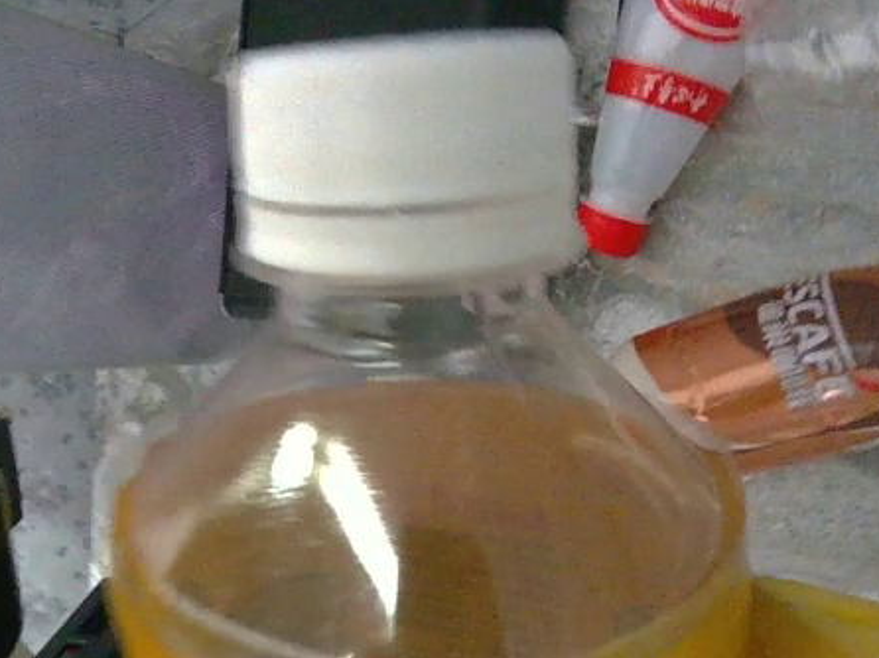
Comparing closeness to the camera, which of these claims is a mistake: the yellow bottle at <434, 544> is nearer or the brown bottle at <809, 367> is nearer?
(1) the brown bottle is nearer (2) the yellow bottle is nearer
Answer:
1
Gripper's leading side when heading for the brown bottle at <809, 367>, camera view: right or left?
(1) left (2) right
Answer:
2
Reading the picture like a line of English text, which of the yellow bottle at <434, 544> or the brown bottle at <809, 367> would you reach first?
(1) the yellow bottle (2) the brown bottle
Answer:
1
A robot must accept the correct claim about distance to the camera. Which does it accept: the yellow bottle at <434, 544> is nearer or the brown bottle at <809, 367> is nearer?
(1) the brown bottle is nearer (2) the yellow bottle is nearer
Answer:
2
